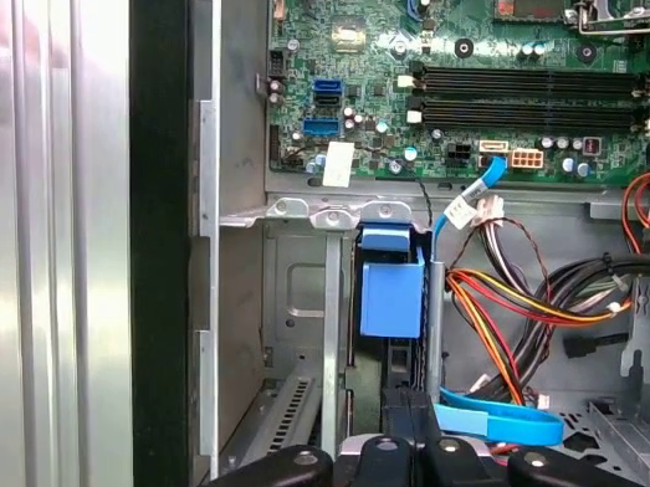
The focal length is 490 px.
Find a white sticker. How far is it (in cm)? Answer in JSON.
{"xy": [341, 152], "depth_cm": 25.0}
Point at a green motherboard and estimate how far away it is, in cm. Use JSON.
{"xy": [429, 49], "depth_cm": 29.9}
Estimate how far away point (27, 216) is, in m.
0.34
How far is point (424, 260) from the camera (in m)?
0.18
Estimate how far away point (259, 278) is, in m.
0.32
